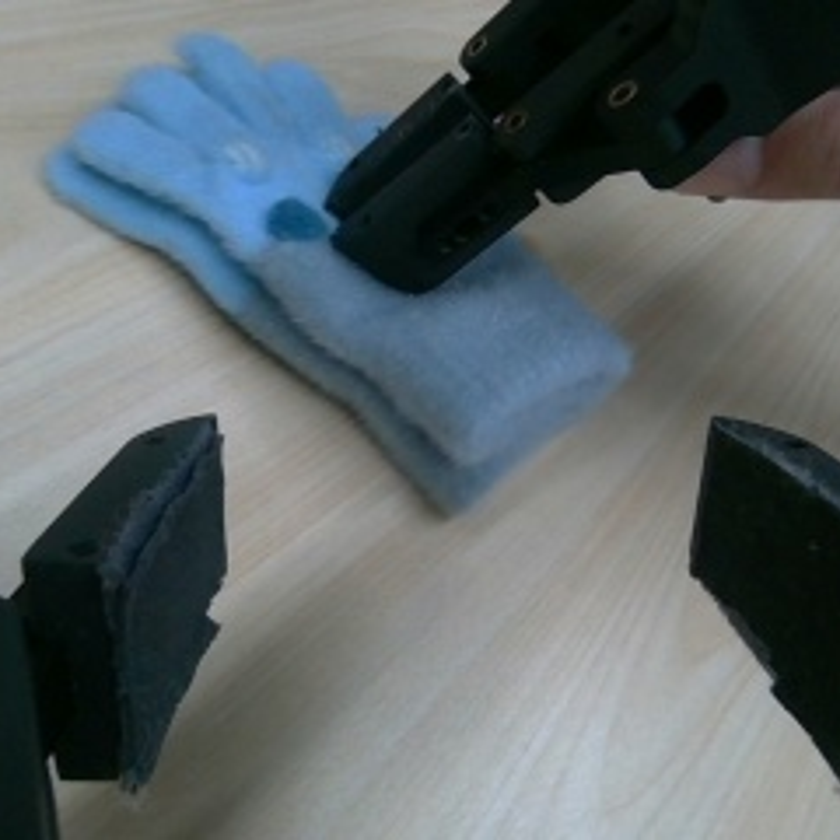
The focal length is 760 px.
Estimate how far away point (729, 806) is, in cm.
15.7
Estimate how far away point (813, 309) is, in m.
0.286
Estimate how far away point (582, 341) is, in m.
0.172
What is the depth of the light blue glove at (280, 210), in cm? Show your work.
Physical size ≈ 12.8 cm
Edge pixels: (127, 86), (554, 433)
Apparent size = √((554 - 127)² + (433 - 86)²) = 550 px
Distance = focal length × physical size / apparent size = 760 × 12.8 / 550 = 17.7 cm
